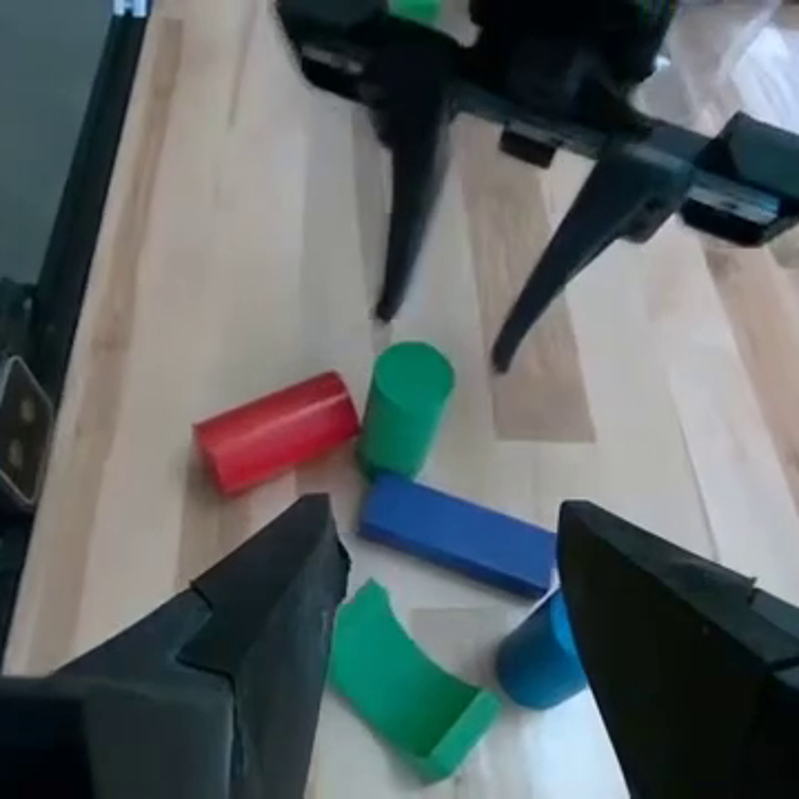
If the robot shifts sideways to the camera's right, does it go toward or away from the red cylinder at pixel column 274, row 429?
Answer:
away from
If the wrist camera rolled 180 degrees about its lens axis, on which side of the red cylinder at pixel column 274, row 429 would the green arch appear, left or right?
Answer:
left
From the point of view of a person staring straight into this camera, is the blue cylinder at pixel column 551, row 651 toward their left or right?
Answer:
left
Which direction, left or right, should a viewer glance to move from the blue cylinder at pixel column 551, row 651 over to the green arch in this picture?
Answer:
left
